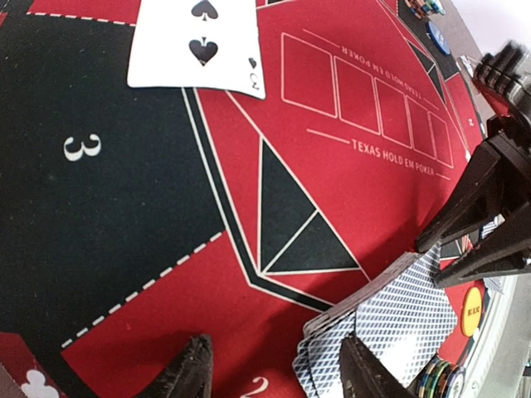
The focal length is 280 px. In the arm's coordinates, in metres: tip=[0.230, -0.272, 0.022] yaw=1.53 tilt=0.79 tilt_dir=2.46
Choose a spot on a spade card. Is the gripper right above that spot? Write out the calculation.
Spade card: at (191, 43)
Where the gripper would land: (258, 340)
Gap right in the image ~ -0.037 m
Gap up in the image ~ 0.121 m
Image right, in the arm's axes = (cos(yaw), sin(yaw)) = (cos(1.53), sin(1.53)) = (0.041, 0.999)
Image up, in the arm's axes = (-sin(yaw), cos(yaw)) = (-0.999, 0.041)
Move = gap right * image right + gap up * image up = -0.037 * (0.041, 0.999) + 0.121 * (-0.999, 0.041) = (-0.122, -0.032) m
Target = tip + move = (0.230, -0.272) + (-0.122, -0.032) = (0.108, -0.304) m
Length of the move = sqrt((-0.122)**2 + (-0.032)**2) = 0.126 m
Lined up (within 0.02 m)? 0.126 >= 0.02, so no
